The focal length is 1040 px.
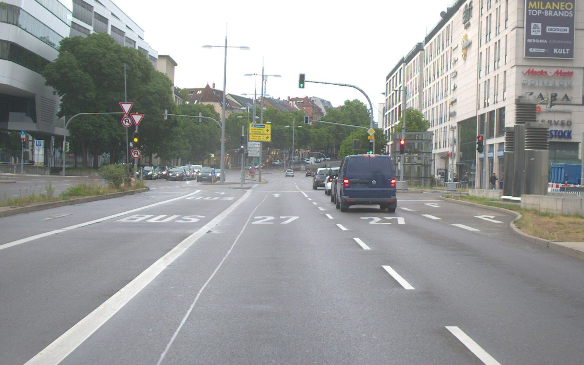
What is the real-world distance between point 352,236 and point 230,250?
434 cm

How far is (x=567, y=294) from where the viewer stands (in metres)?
13.1

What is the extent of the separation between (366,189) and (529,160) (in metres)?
8.30

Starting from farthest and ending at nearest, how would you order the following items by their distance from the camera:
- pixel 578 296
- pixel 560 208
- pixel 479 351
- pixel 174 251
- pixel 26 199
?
pixel 26 199 → pixel 560 208 → pixel 174 251 → pixel 578 296 → pixel 479 351

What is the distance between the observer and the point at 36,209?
32678 millimetres

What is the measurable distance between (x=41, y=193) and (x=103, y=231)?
15.9 metres

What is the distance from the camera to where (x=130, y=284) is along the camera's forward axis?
43.9 feet

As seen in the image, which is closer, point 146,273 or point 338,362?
point 338,362

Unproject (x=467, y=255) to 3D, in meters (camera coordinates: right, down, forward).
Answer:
(3.09, 1.33, 18.16)

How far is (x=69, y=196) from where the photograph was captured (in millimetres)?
38460

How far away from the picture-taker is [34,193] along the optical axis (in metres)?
37.5

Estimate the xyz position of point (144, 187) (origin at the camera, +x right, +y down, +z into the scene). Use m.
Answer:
(-7.76, 0.45, 55.54)

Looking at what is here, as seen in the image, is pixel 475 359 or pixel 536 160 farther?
pixel 536 160

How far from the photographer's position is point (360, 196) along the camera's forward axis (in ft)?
115

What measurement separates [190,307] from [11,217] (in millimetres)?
17509

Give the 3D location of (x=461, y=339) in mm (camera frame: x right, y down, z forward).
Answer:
(1577, 1465, 9580)

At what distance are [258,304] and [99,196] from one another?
104 feet

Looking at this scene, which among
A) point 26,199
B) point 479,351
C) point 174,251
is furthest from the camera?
point 26,199

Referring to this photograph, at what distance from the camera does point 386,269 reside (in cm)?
1581

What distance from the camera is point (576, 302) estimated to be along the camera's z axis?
1235 cm

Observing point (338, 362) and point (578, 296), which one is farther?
point (578, 296)

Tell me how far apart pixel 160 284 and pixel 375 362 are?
572 centimetres

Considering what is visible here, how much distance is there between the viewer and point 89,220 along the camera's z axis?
1070 inches
